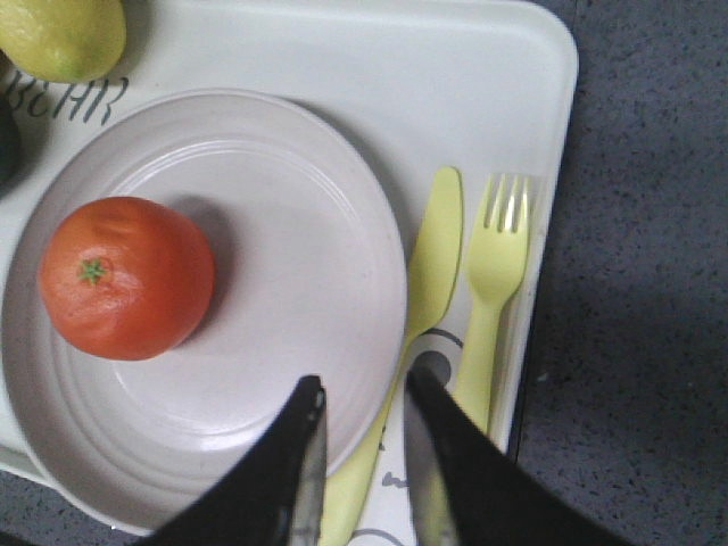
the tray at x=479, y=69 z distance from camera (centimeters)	27
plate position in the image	x=283, y=307
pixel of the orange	x=125, y=276
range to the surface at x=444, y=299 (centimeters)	25
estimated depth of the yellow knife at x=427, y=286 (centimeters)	25
